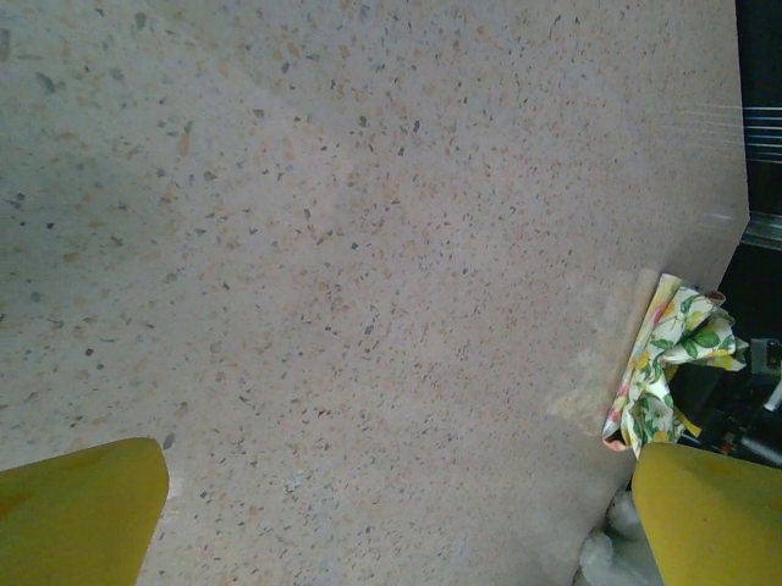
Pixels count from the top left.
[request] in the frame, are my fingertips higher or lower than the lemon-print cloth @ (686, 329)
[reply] In the frame, the fingertips appear lower than the lemon-print cloth @ (686, 329).
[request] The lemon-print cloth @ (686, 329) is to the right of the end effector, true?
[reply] Yes.
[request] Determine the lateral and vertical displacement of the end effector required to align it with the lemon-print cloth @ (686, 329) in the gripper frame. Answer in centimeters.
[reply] The gripper should go 26.8 cm right and 15.8 cm down.
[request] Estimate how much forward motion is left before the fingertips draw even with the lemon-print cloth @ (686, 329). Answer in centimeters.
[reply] 31.4 cm or so.
